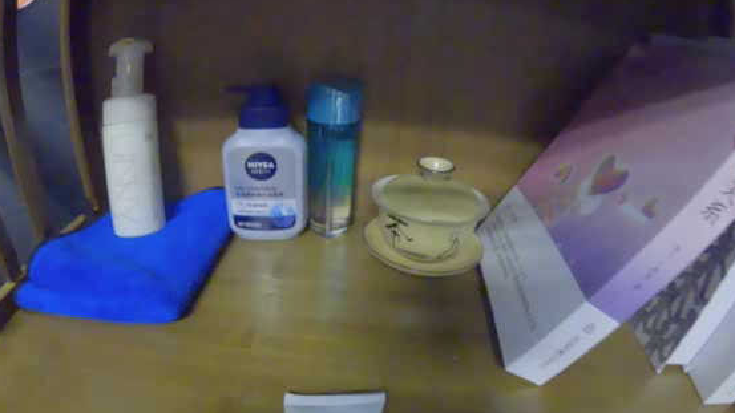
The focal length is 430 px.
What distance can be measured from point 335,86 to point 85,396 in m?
0.270

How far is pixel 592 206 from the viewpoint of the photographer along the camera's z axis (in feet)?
0.698

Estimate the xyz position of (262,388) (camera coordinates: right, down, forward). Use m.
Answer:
(-0.054, 0.103, 0.192)

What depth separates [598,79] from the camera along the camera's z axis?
0.284m

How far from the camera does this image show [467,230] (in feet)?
0.913

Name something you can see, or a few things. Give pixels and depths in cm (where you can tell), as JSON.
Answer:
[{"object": "dark blue cap", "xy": [262, 109], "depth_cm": 28.3}, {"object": "soft folded cloth", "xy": [132, 271], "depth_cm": 24.3}, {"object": "leaning books", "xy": [693, 209], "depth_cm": 14.5}, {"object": "little lidded cup", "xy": [428, 213], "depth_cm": 26.8}, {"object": "wooden countertop", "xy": [95, 408], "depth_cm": 16.4}, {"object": "see-through blue-green bottle", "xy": [334, 156]}]

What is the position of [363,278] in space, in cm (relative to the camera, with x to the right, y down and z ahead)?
(-0.3, 5.6, 29.0)

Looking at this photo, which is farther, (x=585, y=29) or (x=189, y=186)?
(x=189, y=186)

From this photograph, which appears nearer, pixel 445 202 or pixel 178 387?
pixel 178 387

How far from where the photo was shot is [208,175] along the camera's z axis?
1.161ft

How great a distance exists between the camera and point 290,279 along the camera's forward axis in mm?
284

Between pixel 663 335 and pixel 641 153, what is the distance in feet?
0.457

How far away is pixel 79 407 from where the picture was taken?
163mm

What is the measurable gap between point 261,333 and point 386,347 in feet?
0.239

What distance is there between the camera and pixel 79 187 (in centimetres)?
31.9

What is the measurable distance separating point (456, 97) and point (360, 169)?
9.9 centimetres

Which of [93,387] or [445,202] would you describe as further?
[445,202]

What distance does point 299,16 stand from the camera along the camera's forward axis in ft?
0.931
